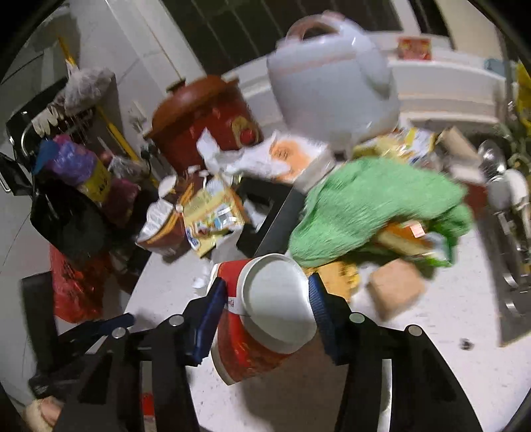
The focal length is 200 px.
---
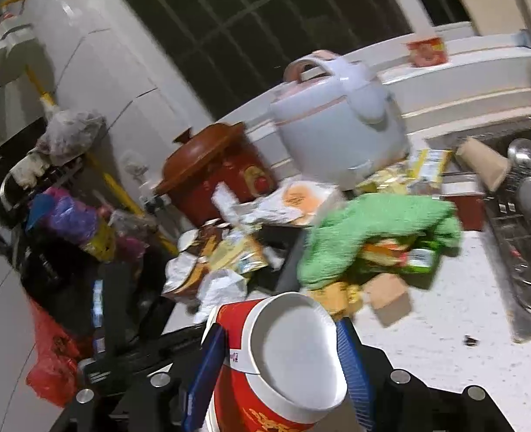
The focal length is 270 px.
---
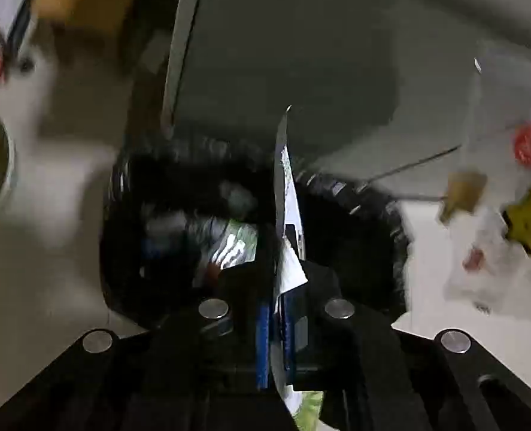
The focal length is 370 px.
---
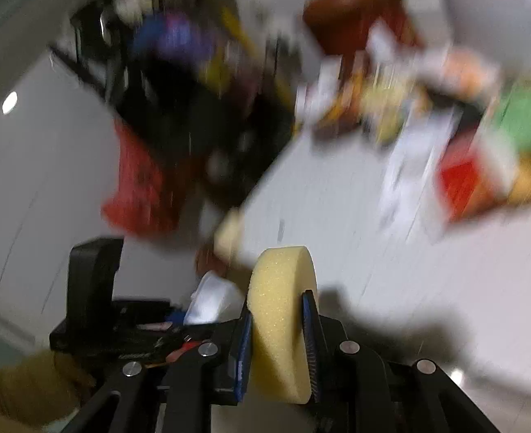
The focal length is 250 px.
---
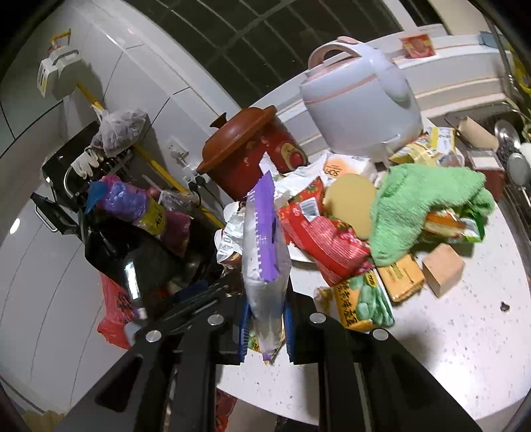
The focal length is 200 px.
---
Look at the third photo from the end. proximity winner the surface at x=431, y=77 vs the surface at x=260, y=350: The surface at x=260, y=350
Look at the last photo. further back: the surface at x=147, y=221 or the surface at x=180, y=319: The surface at x=147, y=221
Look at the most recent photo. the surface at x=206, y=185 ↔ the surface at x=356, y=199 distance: 24.3 inches
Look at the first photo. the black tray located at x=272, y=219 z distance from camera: 8.8 inches
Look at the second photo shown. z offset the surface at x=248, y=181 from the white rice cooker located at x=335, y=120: 5.8 inches
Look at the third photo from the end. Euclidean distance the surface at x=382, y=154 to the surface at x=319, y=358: 19.3 inches
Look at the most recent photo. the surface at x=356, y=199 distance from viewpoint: 8.8 inches
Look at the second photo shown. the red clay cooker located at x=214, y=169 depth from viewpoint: 18.4 inches
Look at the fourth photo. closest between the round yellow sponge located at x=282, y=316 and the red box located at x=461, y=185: The round yellow sponge
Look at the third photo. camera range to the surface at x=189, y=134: 18.5 inches
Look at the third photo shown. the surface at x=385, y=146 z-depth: 19.1 inches
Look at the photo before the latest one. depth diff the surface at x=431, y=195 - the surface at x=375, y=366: 6.5 inches
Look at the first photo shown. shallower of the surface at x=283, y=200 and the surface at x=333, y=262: The surface at x=333, y=262
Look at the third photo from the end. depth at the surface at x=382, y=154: 20.6 inches
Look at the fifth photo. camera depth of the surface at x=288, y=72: 23.3 inches
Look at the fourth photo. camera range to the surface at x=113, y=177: 40.1 inches
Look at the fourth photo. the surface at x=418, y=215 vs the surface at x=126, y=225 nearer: The surface at x=418, y=215
